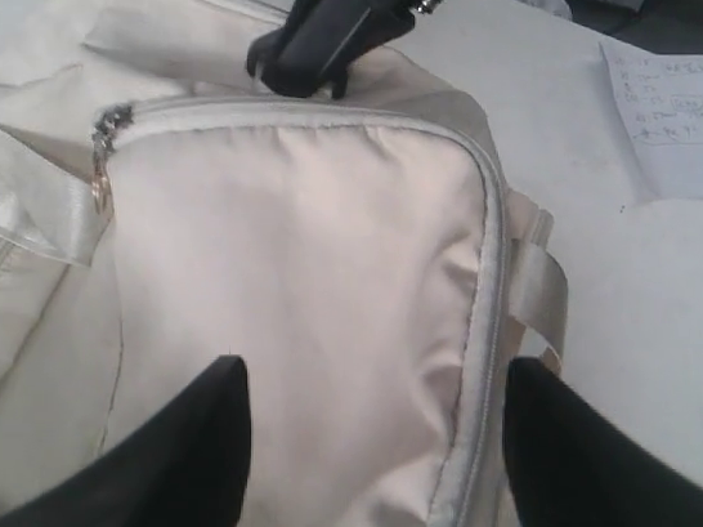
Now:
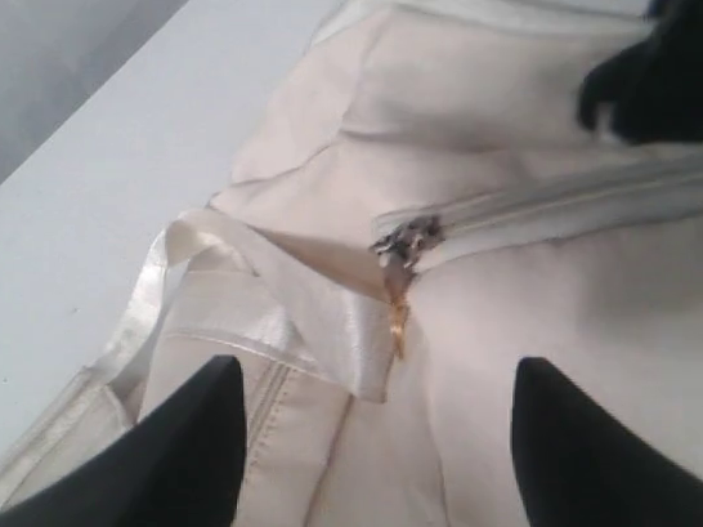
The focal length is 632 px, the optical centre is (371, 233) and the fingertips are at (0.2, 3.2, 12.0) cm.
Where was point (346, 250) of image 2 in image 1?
[78, 147]
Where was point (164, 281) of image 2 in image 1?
out of view
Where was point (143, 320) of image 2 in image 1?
out of view
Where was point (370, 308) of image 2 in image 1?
[84, 190]
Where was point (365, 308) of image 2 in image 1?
[84, 189]
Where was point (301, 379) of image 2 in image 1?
[24, 254]
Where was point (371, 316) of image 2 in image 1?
[85, 196]
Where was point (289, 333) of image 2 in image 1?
[18, 217]
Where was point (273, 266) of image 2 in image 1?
[9, 154]
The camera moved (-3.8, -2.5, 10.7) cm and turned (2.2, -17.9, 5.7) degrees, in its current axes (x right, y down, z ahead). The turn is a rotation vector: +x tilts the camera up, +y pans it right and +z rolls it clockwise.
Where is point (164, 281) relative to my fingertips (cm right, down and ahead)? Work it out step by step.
Same point in image 1: out of view, so can't triangulate
Depth by eye ≈ 31.3 cm
Right of the camera = (x - centre x) · depth / focal length = (164 - 371) · 31.3 / 632 = -10.3 cm
Down from the camera = (y - centre y) · depth / focal length = (281 - 233) · 31.3 / 632 = 2.4 cm
From the fingertips = (right, down, depth) - fingertips = (-10.3, 2.4, 31.3) - (0.2, 3.2, 12.0) = (-10.5, -0.8, 19.3) cm
Between the fingers? no
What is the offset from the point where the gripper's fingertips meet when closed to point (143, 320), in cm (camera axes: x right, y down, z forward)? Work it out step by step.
Same point in image 1: out of view, so can't triangulate
Depth by eye ≈ 32.2 cm
Right of the camera = (x - centre x) · depth / focal length = (143 - 371) · 32.2 / 632 = -11.6 cm
Down from the camera = (y - centre y) · depth / focal length = (320 - 233) · 32.2 / 632 = 4.4 cm
From the fingertips = (right, down, depth) - fingertips = (-11.6, 4.4, 32.2) - (0.2, 3.2, 12.0) = (-11.8, 1.2, 20.2) cm
Between the fingers? no
